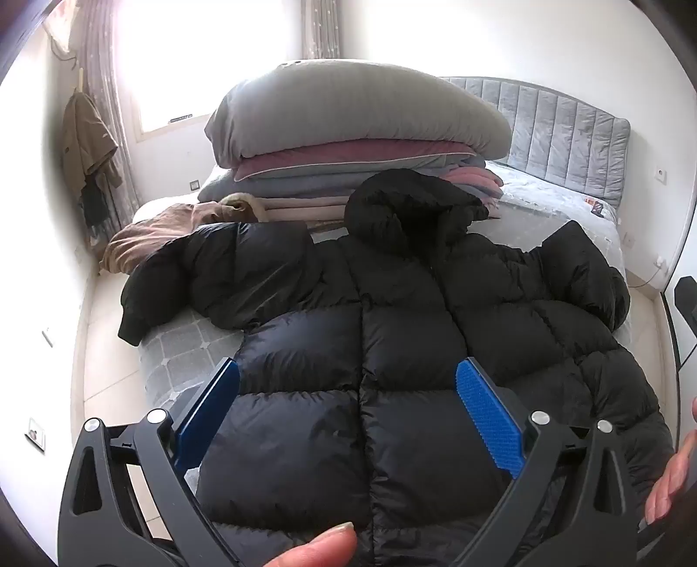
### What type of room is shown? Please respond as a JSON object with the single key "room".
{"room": "bedroom"}

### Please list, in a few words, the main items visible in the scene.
Puffer jacket, bed, stacked bedding, headboard, curtains, hanging coat

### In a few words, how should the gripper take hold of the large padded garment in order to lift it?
Pinch a fold of fabric gently.

### Estimate how far the black puffer jacket seen at (392, 332) lies from the brown garment seen at (161, 231) in the physical scene. No need to be exact.
approximately 671 mm

### the black puffer jacket seen at (392, 332) further from lens than the point at (464, 128)
Answer yes or no.
no

